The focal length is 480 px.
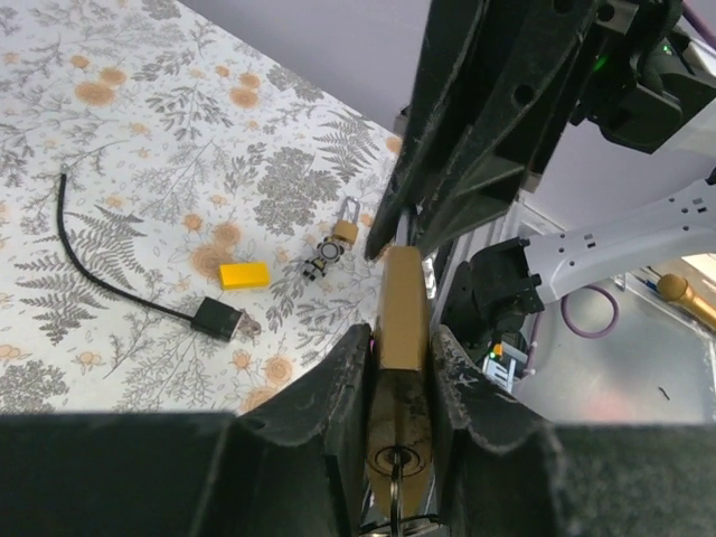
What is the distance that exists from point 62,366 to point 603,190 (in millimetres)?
757

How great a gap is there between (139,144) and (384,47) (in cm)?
37.2

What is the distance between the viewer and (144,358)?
468 millimetres

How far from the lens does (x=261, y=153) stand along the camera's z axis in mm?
656

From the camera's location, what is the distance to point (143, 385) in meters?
0.46

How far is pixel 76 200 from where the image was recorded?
529mm

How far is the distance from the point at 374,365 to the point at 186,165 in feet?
1.81

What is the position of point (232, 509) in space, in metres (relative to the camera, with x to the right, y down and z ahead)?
(-0.009, 0.017, 0.036)

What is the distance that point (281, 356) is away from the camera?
51.5 cm

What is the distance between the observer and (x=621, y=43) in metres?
0.25

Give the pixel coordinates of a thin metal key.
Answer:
(396,500)

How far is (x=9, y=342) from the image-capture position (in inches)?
17.27

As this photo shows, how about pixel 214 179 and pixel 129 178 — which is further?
pixel 214 179

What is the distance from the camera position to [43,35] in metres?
0.63

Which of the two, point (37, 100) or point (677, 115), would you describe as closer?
point (677, 115)

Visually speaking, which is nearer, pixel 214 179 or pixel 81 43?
pixel 214 179

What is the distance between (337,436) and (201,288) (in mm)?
488

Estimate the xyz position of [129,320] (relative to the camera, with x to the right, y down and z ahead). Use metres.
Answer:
(-0.218, 0.050, 0.482)
